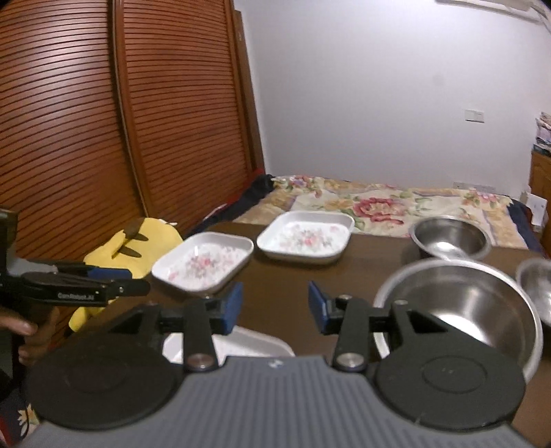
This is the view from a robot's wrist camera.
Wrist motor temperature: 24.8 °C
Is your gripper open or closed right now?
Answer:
It is open.
What's the depth to the wooden slatted wardrobe near x=103, y=121?
Answer:
~0.62 meters
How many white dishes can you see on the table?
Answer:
You can see three white dishes on the table.
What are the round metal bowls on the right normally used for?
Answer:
They are normally used for holding, mixing or serving food.
Depth difference? point x=439, y=164 vs. point x=115, y=60.
Answer:
~1.06 meters
Distance from the steel bowl near x=451, y=238 to the wooden slatted wardrobe near x=103, y=121?
Answer:
~0.97 meters
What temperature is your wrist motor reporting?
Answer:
24.8 °C
